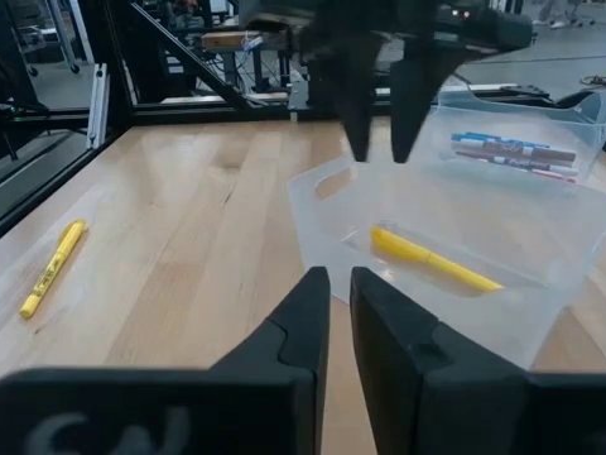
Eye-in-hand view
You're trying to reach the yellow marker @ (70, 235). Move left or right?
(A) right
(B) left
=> (B)
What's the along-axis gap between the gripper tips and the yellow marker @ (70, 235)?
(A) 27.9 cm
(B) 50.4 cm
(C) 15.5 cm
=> (A)
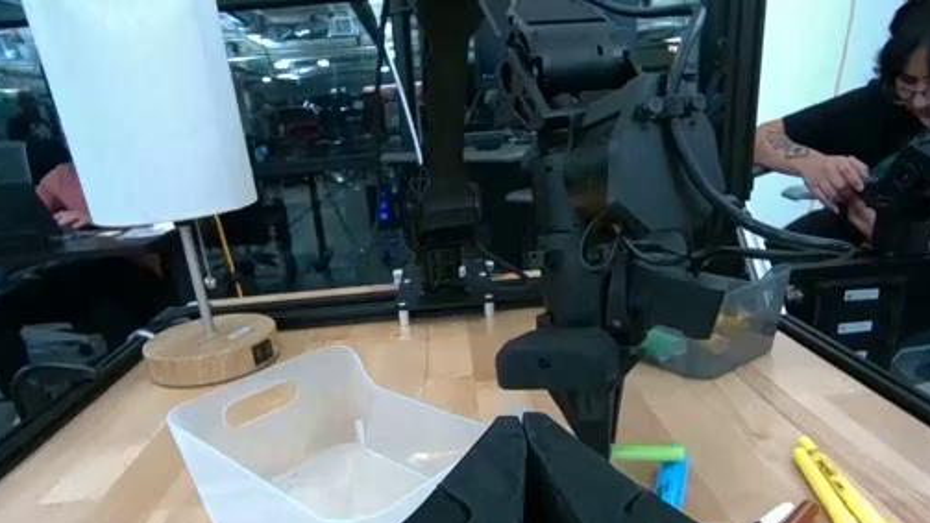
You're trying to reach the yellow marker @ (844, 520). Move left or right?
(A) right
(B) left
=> (A)
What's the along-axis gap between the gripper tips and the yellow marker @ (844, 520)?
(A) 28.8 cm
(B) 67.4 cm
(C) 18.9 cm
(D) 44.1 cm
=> (C)
